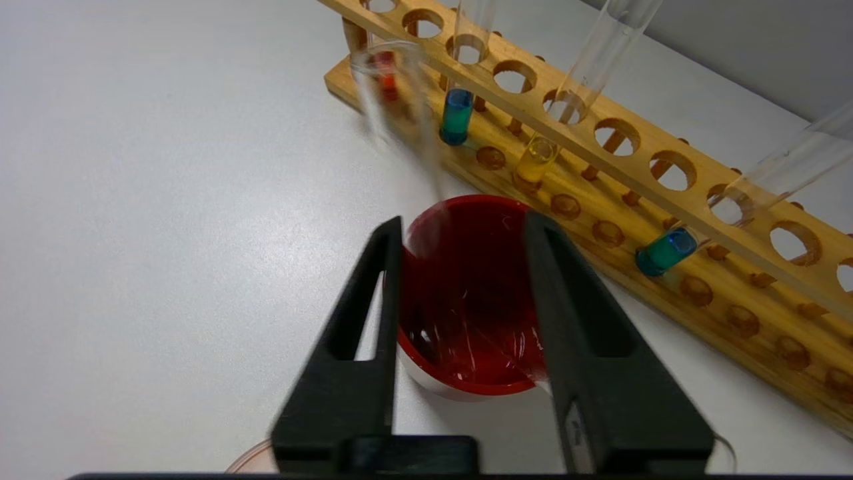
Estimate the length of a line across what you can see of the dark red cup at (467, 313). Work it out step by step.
Physical span ≈ 7.9 cm
Opposite edges: (455, 197), (476, 394)
Span in pixels = √((476 - 455)² + (394 - 197)²) = 198 px
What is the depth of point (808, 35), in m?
0.303
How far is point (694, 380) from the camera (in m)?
0.249
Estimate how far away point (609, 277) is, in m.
0.272
